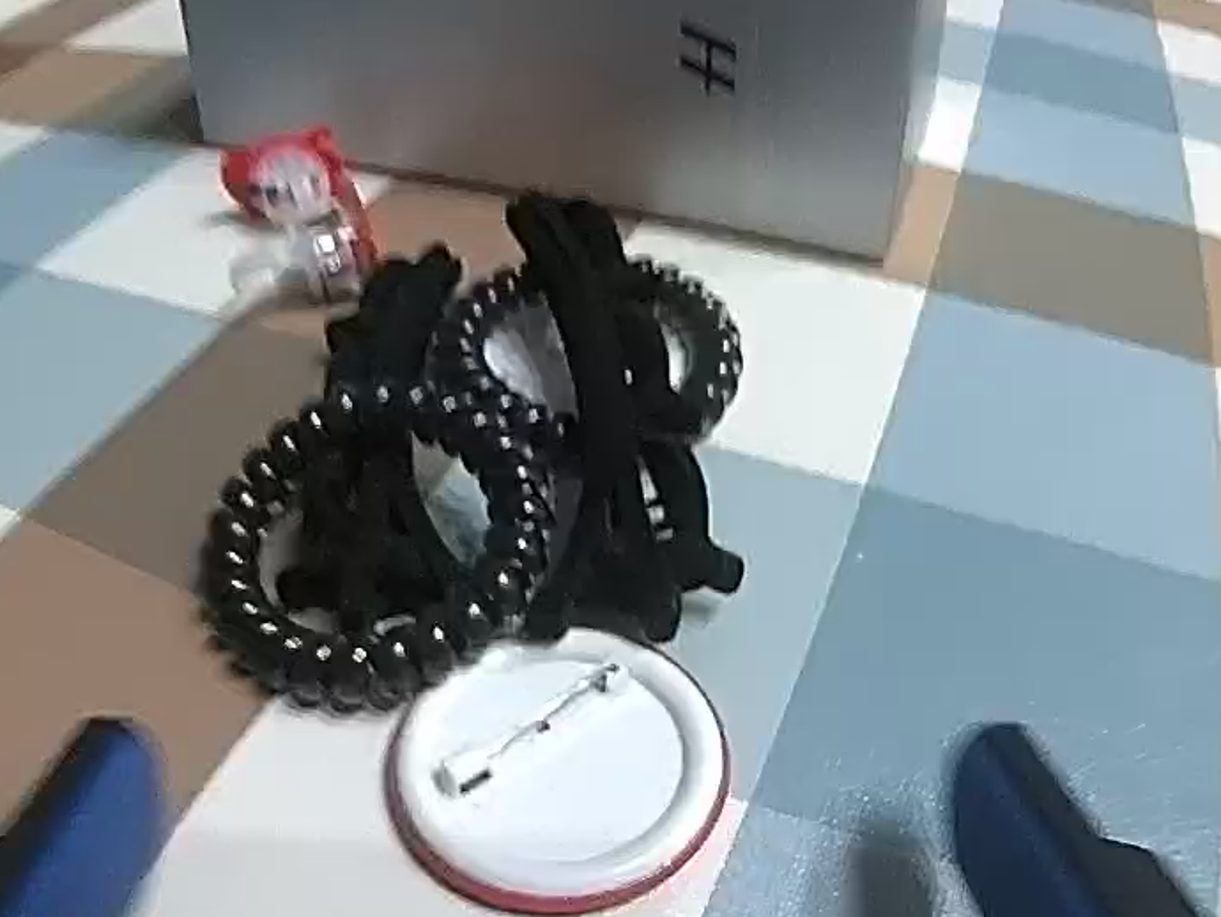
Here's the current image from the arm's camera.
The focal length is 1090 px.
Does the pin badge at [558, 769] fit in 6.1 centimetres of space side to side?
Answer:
yes
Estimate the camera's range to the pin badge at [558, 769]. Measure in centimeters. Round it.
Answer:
Its depth is about 13 centimetres.
